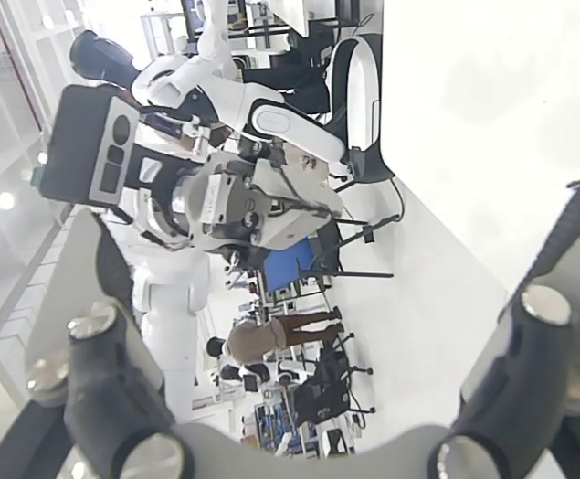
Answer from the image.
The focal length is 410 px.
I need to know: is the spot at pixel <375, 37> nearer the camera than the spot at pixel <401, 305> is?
yes

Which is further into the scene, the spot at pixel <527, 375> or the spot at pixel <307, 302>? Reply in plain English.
It would be the spot at pixel <307, 302>.

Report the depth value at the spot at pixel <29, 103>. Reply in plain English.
The camera is 4.92 meters from the spot at pixel <29, 103>.

